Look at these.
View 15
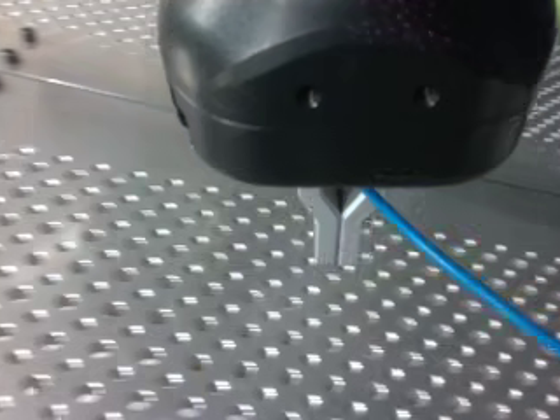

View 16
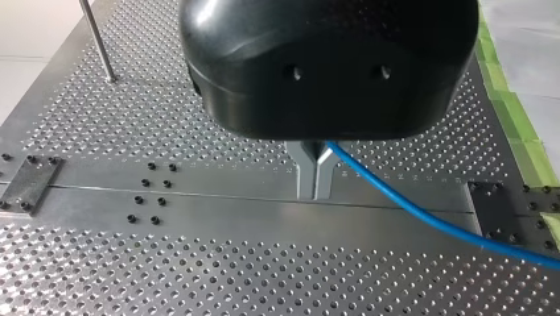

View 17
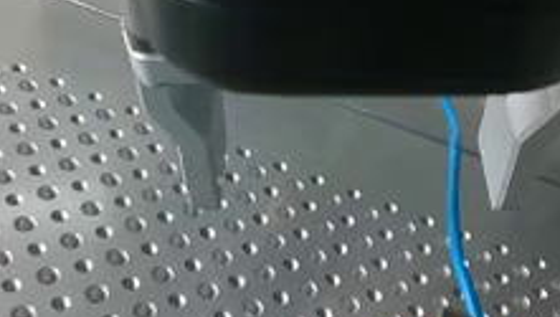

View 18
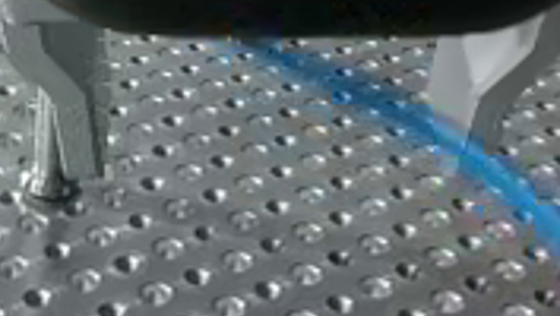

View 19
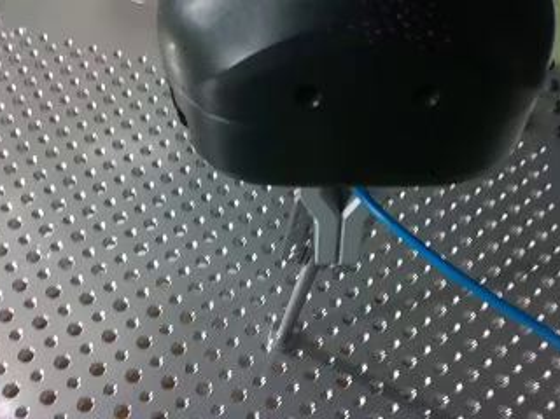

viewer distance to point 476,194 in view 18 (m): 0.329
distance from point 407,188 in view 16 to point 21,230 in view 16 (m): 0.507
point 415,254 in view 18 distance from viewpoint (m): 0.296
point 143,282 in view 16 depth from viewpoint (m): 0.463
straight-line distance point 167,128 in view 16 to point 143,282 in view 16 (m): 0.257
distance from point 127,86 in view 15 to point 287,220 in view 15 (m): 0.149
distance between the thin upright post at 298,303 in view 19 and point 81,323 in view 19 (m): 0.134
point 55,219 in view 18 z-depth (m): 0.279
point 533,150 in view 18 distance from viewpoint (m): 0.361
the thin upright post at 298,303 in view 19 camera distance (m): 0.273
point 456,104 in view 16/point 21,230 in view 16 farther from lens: point 456,104 in view 16
